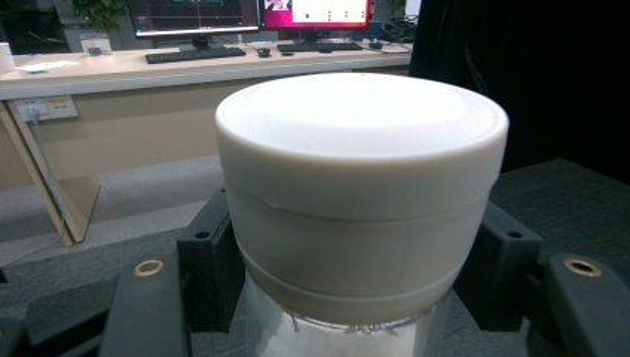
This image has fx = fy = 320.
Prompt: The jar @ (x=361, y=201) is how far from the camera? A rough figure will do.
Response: approx. 4 centimeters

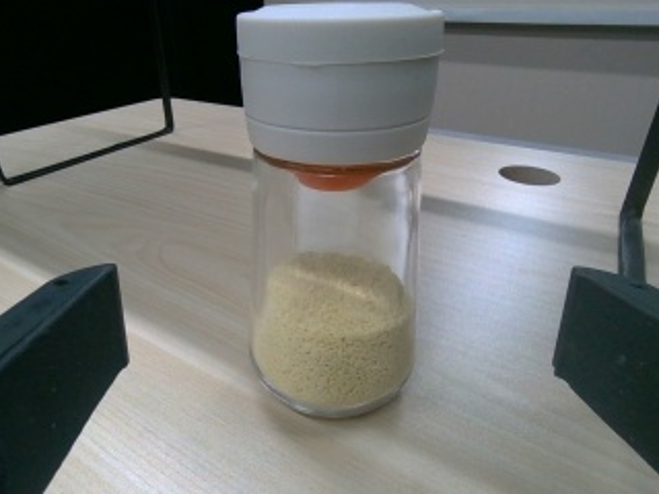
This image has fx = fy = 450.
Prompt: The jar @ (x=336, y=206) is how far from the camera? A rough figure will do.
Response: approx. 13 centimeters

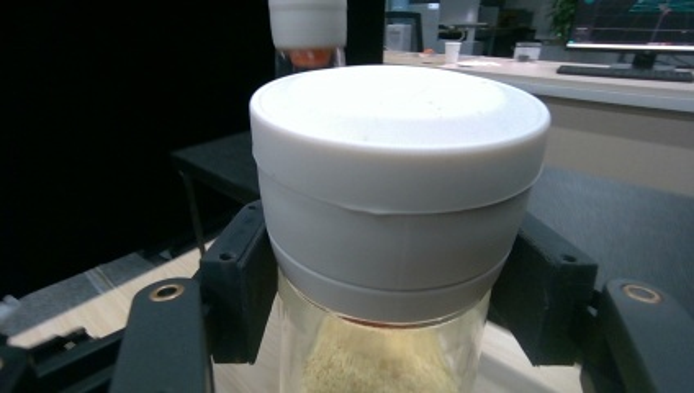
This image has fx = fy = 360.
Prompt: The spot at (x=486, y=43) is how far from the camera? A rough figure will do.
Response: approx. 474 centimeters

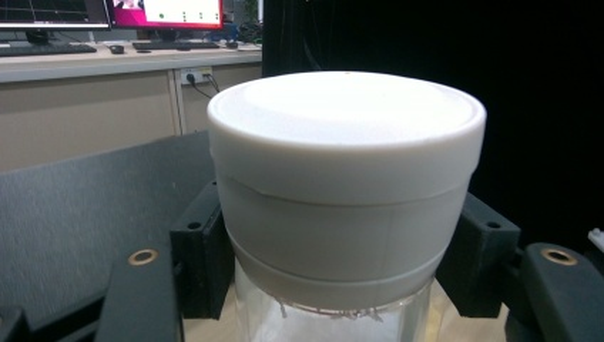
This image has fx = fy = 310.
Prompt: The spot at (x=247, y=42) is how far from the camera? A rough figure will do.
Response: approx. 190 centimeters

